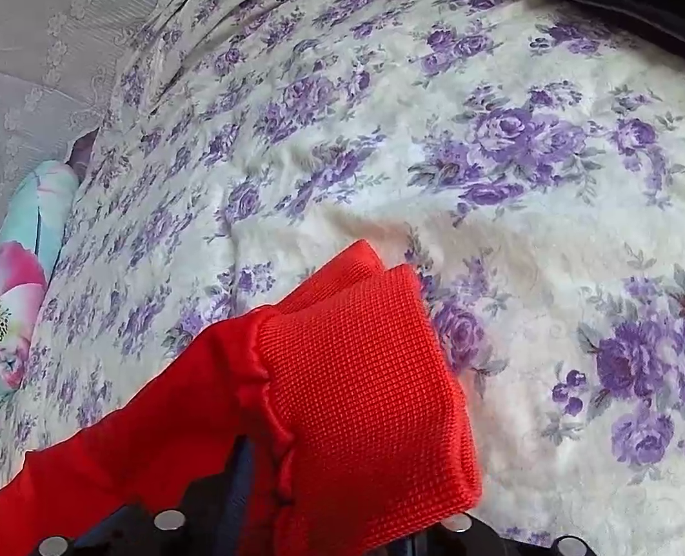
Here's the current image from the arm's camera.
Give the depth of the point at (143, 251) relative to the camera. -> 29.7 cm.
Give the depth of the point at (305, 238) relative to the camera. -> 17.8 cm.
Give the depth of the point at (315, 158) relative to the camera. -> 20.6 cm.
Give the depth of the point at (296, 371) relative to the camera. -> 10.4 cm.
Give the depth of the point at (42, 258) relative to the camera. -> 51.2 cm.
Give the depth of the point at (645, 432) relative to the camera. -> 7.0 cm.
